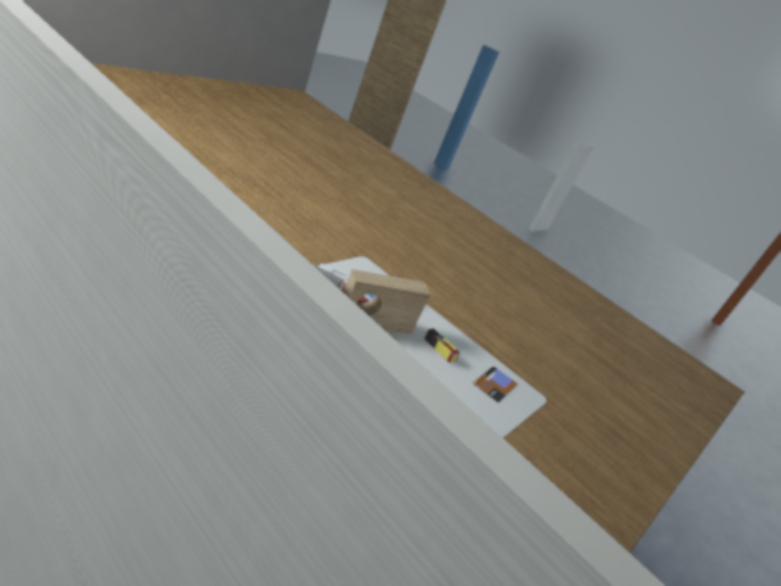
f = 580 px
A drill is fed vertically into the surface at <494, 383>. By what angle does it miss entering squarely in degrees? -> Roughly 0 degrees.
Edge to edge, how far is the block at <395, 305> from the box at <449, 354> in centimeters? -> Roughly 2.1 centimeters.
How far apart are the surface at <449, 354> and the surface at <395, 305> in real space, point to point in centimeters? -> Roughly 12.3 centimeters.
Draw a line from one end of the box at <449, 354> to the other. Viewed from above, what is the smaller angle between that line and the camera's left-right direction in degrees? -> Roughly 48 degrees.
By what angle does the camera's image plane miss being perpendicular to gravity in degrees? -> Roughly 61 degrees.
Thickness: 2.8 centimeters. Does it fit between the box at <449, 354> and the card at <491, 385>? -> Yes.
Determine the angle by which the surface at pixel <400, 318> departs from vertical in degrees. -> Roughly 0 degrees.
